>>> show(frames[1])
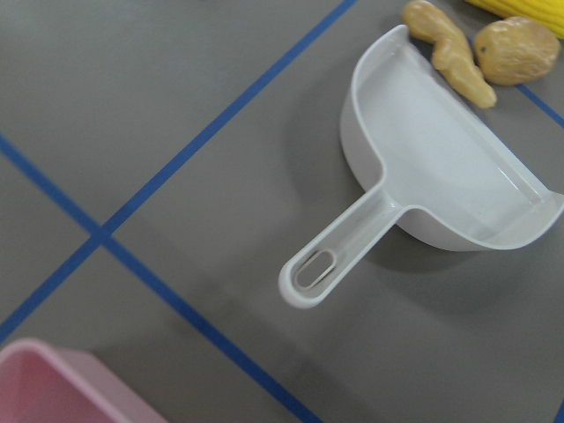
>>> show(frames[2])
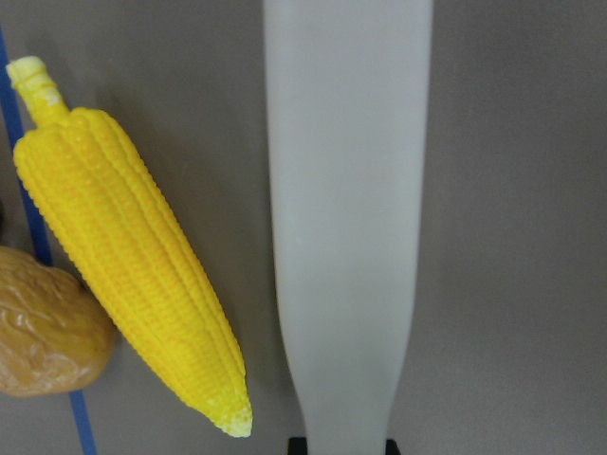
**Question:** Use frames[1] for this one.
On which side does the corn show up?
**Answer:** right

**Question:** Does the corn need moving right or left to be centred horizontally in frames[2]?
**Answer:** right

